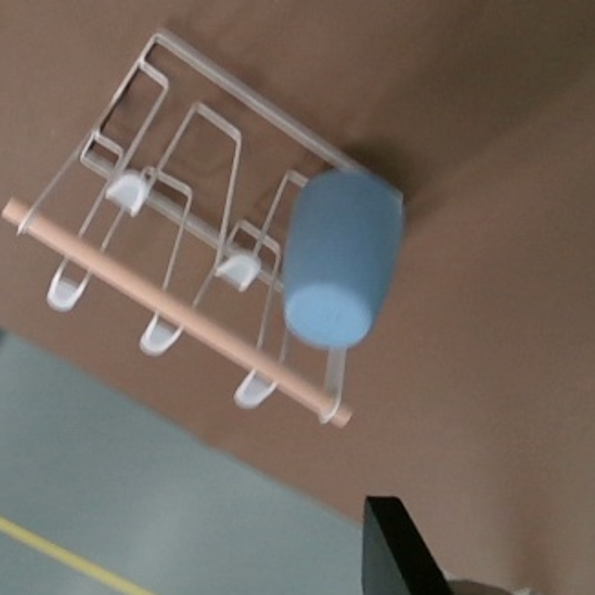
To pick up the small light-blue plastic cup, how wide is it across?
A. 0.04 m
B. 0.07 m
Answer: B
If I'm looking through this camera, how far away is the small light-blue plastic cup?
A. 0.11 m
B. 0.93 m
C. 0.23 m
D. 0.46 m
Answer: D
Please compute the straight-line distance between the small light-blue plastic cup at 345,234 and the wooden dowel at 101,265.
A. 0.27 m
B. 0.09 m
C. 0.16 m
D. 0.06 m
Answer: C
